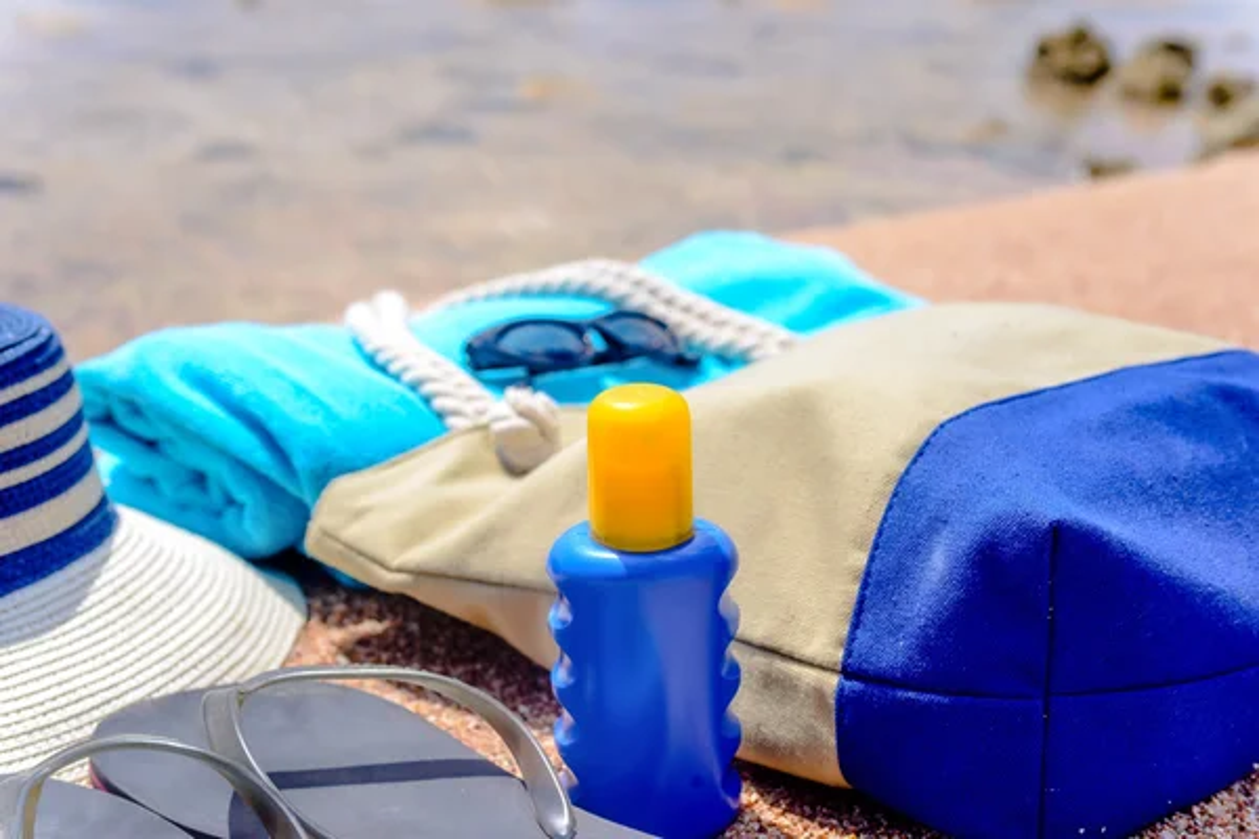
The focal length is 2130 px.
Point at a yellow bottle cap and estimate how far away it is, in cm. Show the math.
Location: (638, 468)
Edges: (636, 384), (641, 552)
Apparent span = √((641 - 636)² + (552 - 384)²) = 168 px
Actual span ≈ 6.8 cm
Distance = focal length × actual span / apparent span = 2130 × 6.8 / 168 = 86.2 cm
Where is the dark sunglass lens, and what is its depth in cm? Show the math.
Location: (544, 345)
Edges: (498, 340), (588, 351)
Apparent span = √((588 - 498)² + (351 - 340)²) = 91 px
Actual span ≈ 5.0 cm
Distance = focal length × actual span / apparent span = 2130 × 5.0 / 91 = 117.0 cm
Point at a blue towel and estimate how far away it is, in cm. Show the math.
Location: (349, 416)
Edges: (103, 460), (909, 296)
Apparent span = √((909 - 103)² + (460 - 296)²) = 823 px
Actual span ≈ 44.7 cm
Distance = focal length × actual span / apparent span = 2130 × 44.7 / 823 = 115.7 cm
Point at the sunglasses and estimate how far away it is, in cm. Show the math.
Location: (575, 345)
Edges: (464, 349), (680, 340)
Apparent span = √((680 - 464)² + (349 - 340)²) = 216 px
Actual span ≈ 12.0 cm
Distance = focal length × actual span / apparent span = 2130 × 12.0 / 216 = 118.3 cm
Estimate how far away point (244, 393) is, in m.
1.13
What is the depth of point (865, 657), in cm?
91.7
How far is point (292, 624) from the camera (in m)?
1.13
